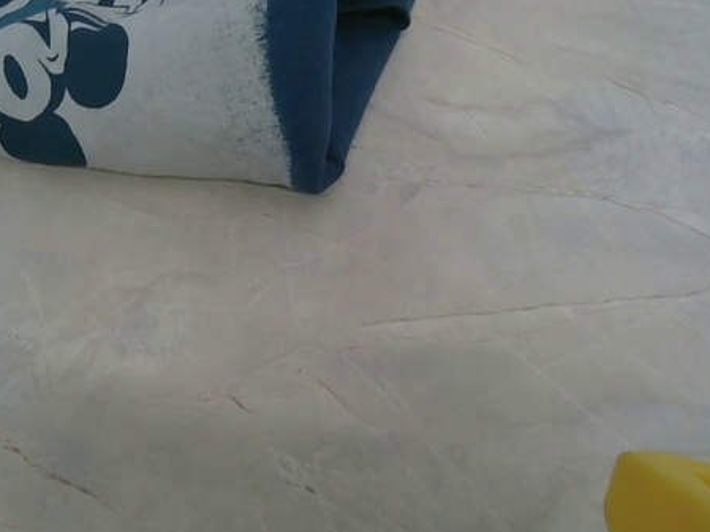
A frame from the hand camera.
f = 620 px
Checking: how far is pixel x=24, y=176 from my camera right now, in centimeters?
Close to 19.3cm.
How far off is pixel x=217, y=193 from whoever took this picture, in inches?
It's about 7.7in away.
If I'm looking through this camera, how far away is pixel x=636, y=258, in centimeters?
It's 19.5cm away.
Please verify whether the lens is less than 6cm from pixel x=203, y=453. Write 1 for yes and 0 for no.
0
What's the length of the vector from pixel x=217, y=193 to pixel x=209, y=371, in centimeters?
My estimate is 6.3cm.
